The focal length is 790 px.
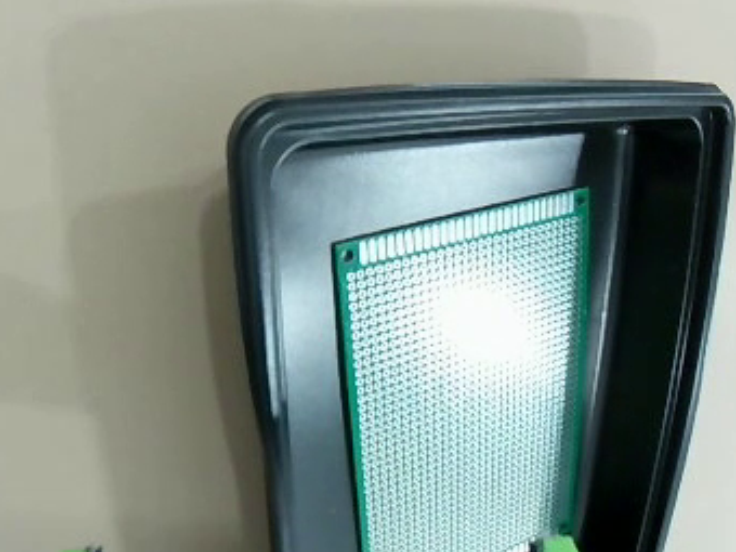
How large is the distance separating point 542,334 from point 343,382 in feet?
0.213

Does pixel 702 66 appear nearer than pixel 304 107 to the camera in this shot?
No

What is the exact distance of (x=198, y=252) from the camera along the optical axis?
0.163 metres

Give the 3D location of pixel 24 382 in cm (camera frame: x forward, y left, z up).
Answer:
(15.0, 7.1, -2.1)

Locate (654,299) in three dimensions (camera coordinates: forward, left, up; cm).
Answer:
(21.8, -8.4, -0.6)

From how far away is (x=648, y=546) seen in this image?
236 millimetres

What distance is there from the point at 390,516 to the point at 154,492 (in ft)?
0.229

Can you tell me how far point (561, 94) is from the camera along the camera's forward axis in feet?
0.531

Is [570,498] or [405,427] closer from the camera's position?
[405,427]

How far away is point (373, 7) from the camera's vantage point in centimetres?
16.8

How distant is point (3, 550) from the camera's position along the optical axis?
0.155 m

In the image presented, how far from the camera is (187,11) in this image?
0.483 feet

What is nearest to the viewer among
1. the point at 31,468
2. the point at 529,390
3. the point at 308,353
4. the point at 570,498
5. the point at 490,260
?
the point at 31,468

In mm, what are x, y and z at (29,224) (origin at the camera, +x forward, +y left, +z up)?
(142, 66, 11)

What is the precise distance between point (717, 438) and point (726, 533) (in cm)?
7.1

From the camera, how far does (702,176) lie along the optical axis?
0.197 meters

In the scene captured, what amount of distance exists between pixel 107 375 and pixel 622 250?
0.149 meters

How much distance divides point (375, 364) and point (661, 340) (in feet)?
0.287

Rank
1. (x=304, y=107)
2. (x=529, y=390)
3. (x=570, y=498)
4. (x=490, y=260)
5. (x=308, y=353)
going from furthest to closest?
(x=570, y=498)
(x=529, y=390)
(x=490, y=260)
(x=308, y=353)
(x=304, y=107)

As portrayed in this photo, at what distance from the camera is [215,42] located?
0.498 ft

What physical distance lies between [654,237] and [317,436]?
0.362 feet

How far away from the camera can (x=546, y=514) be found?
0.247m

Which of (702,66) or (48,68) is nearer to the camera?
(48,68)
